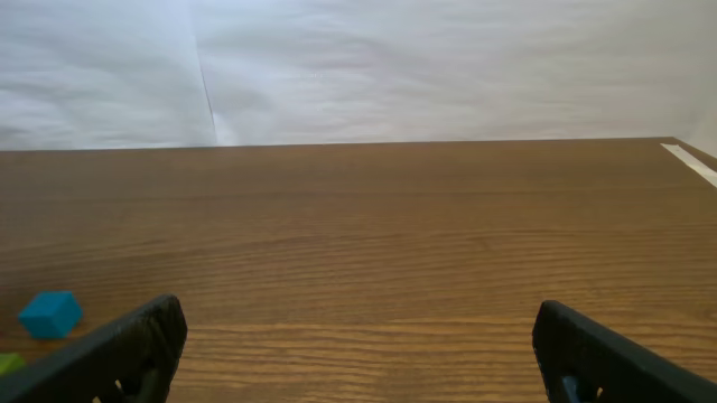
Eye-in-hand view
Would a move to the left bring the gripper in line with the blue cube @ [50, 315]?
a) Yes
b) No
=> a) Yes
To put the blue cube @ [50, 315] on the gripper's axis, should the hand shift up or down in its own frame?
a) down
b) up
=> a) down
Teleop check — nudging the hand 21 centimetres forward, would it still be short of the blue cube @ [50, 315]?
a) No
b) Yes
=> a) No
